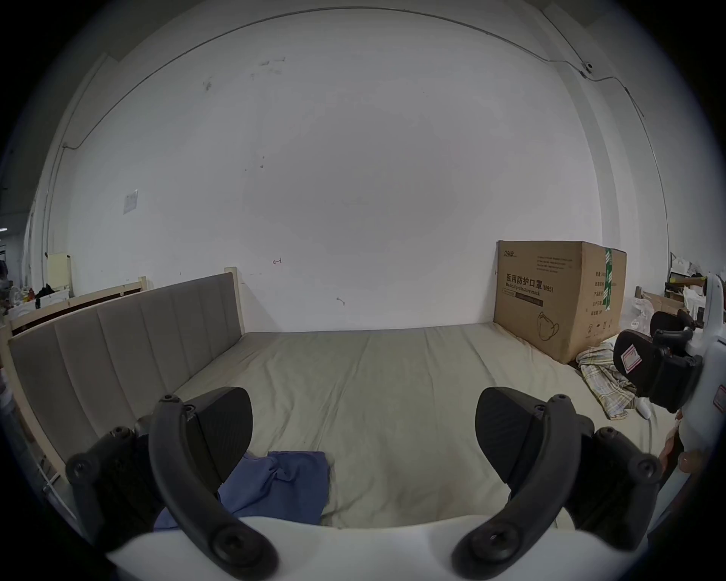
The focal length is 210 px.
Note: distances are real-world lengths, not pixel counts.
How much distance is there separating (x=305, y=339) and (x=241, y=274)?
521 mm

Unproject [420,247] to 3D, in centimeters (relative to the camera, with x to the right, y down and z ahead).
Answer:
(29.9, -23.3, 109.1)

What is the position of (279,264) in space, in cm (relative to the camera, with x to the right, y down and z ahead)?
(-44.6, -14.2, 108.7)

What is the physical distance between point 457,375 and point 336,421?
0.432 m

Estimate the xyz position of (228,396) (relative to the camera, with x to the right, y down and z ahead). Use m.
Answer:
(-0.052, 0.040, 0.066)

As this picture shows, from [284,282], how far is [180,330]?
596mm

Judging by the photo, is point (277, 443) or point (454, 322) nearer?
point (277, 443)

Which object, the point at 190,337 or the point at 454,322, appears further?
the point at 454,322

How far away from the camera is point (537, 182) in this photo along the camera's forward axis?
3.245 feet

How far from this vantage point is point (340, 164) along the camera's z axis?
994 millimetres

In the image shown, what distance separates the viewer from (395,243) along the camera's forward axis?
1085 mm

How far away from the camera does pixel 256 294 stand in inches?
43.74

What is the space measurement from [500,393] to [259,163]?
1.335m

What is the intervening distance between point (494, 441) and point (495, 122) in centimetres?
161.8

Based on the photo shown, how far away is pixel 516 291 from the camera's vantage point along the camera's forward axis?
3.161 feet

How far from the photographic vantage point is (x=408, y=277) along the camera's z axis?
1.121 m

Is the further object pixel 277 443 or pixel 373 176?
pixel 373 176

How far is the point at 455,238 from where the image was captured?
3.559ft

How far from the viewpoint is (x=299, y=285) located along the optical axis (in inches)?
43.78

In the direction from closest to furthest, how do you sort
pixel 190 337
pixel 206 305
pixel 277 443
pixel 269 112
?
1. pixel 277 443
2. pixel 190 337
3. pixel 206 305
4. pixel 269 112

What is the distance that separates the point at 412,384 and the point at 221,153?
1550 millimetres

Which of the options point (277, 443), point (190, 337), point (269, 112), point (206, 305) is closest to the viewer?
point (277, 443)

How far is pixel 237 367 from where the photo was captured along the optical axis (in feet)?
2.422
